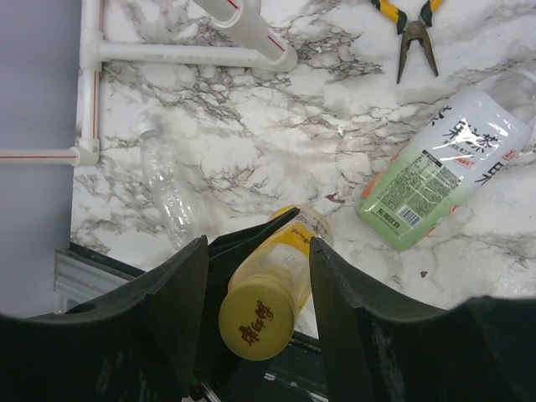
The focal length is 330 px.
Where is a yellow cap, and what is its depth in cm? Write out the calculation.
Location: (257, 310)
Opposite edges: (247, 358), (267, 275)
Size in pixels = sqrt((267 - 247)^2 + (358 - 275)^2) = 85 px
Physical size ≈ 3.2 cm
Depth = focal length * physical size / size in pixels = 330 * 3.2 / 85 = 12.4 cm
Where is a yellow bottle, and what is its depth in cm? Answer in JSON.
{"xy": [269, 293], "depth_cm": 12.3}
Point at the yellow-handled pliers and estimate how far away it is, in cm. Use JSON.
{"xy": [412, 31], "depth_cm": 37.8}
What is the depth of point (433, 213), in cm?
33.4
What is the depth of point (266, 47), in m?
0.363
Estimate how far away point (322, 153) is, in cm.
44.8
